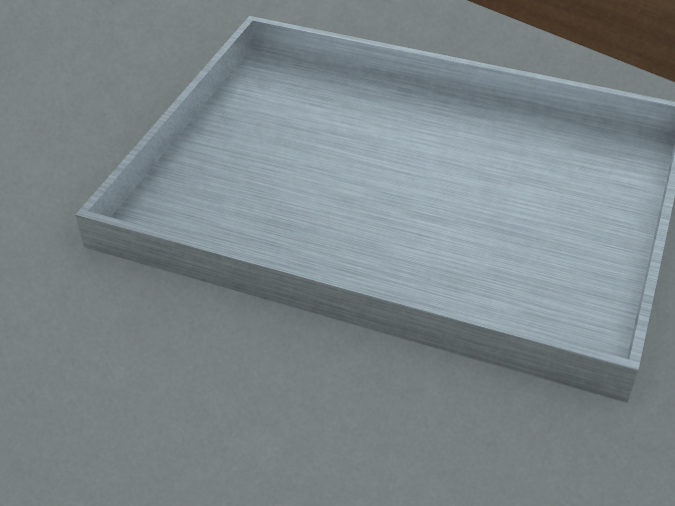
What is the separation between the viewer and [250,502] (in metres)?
0.233

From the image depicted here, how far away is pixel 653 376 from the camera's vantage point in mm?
260

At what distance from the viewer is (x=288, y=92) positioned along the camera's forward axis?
1.155 feet

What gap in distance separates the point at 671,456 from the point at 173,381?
5.15 inches

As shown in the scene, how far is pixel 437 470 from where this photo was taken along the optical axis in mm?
239

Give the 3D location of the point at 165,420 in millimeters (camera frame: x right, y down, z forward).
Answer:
(-45, 44, 251)

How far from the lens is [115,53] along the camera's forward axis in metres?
0.377

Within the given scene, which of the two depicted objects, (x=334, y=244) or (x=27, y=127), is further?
(x=27, y=127)

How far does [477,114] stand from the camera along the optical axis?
34.2 cm

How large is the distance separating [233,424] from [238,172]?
100 millimetres

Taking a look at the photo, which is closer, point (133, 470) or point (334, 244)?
point (133, 470)

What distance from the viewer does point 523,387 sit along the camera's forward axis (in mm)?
258

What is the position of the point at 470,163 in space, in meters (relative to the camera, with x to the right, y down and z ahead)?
(0.045, -0.030, 0.322)

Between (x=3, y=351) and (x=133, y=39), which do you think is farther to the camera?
(x=133, y=39)

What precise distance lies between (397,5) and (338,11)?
1.00 inches

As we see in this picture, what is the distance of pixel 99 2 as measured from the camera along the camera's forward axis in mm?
406

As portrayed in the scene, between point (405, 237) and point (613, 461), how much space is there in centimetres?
9.3
